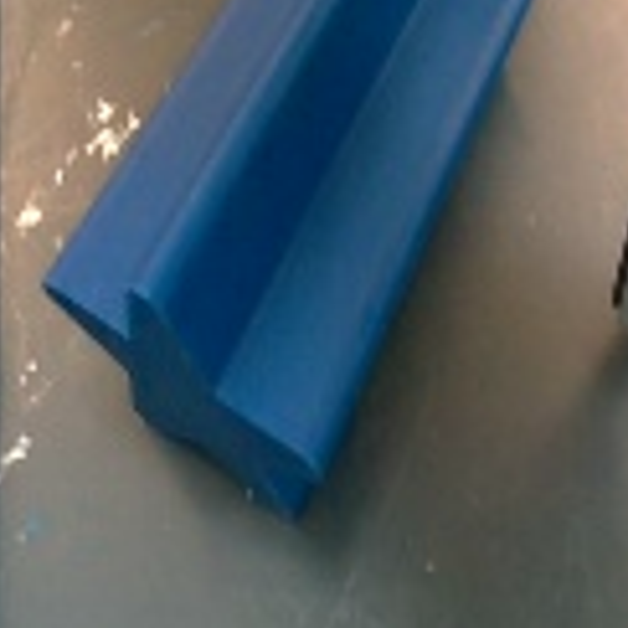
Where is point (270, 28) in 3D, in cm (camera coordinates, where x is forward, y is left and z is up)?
(12.4, 0.7, 3.3)

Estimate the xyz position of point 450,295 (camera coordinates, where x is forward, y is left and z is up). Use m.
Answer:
(0.137, -0.024, 0.002)

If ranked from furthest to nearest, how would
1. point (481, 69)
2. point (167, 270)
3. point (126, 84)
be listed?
point (126, 84) → point (481, 69) → point (167, 270)

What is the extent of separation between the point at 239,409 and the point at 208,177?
22 millimetres

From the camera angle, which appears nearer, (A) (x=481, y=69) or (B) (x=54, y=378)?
(A) (x=481, y=69)

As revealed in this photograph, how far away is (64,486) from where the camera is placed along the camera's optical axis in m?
0.132

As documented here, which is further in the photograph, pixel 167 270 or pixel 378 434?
pixel 378 434

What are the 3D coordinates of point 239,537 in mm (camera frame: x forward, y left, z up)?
(126, 11, -25)

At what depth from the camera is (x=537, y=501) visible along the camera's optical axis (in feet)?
0.403

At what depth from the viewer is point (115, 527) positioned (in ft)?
0.422

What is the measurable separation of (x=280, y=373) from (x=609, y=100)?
85mm

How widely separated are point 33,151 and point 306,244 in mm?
71

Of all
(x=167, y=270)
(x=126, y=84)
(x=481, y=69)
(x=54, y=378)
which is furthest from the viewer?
(x=126, y=84)

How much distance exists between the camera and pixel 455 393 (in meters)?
0.131

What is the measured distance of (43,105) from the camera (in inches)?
6.33

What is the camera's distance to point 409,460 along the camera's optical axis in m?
0.127

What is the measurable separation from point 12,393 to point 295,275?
0.186ft

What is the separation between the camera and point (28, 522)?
0.428 feet

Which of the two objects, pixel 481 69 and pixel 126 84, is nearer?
pixel 481 69

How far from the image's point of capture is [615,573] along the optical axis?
0.117 meters

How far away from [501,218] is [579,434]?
0.033 metres

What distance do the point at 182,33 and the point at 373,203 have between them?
7.1cm

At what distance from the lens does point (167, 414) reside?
0.401 ft
